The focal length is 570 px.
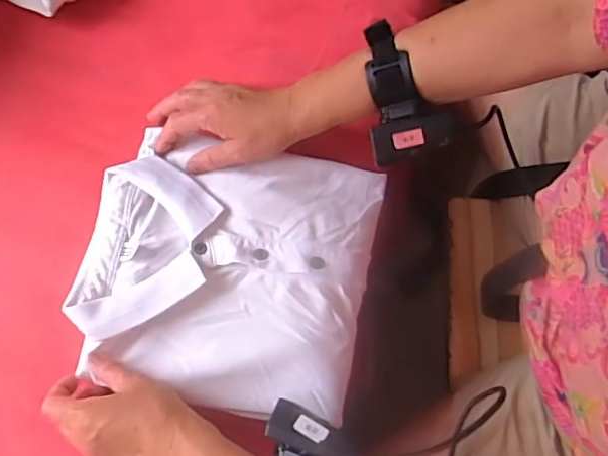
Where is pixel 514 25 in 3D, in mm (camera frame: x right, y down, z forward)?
(150, -144, 405)

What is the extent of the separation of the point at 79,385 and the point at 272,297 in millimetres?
183

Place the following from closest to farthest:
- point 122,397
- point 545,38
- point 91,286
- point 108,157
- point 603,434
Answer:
1. point 603,434
2. point 545,38
3. point 122,397
4. point 91,286
5. point 108,157

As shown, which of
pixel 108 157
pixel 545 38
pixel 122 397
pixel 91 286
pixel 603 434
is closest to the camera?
pixel 603 434

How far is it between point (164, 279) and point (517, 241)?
17.04 inches

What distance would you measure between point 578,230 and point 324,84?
230mm

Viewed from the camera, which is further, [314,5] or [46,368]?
[314,5]

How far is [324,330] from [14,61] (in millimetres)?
418

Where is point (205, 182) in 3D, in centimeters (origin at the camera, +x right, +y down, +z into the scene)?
(-9.3, -4.3, 53.4)

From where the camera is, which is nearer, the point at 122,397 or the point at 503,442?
the point at 122,397

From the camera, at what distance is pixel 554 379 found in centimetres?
47.5

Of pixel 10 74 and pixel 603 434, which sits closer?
pixel 603 434

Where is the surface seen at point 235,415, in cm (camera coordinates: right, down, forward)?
(-5.8, 15.8, 47.9)

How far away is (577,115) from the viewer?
60.0cm

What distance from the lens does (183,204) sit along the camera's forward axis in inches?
20.29

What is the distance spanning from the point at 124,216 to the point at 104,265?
49 mm

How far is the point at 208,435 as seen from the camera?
1.367 feet

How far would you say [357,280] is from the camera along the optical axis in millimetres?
512

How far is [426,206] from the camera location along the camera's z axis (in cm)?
109.9

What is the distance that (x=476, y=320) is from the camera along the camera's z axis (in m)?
0.666

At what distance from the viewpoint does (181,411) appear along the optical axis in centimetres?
43.9

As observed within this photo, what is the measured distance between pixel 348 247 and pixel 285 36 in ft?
0.815

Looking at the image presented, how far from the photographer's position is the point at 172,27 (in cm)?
60.7
